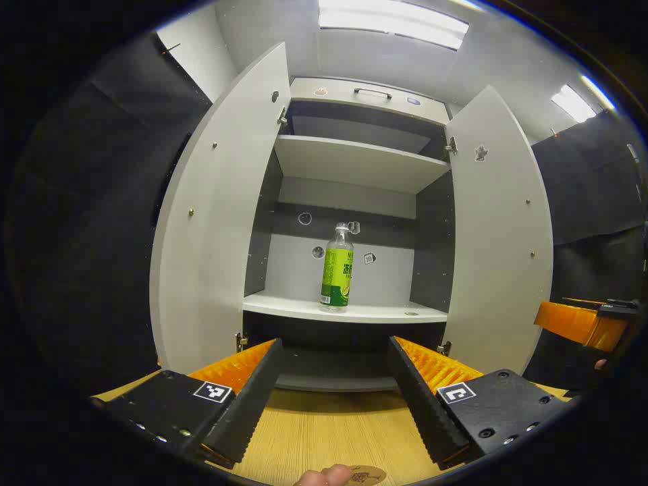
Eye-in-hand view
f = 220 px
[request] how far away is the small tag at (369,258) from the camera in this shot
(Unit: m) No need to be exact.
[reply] Close to 0.66 m.
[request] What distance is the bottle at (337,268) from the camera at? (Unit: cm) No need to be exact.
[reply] Estimated at 43 cm.
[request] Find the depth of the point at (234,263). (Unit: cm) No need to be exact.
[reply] 33 cm or so.
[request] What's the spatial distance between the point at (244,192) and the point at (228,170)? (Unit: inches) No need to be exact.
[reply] They're about 3 in apart.
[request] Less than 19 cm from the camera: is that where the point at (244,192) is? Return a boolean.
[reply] False
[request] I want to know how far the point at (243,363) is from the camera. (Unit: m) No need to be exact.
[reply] 0.11 m, roughly.
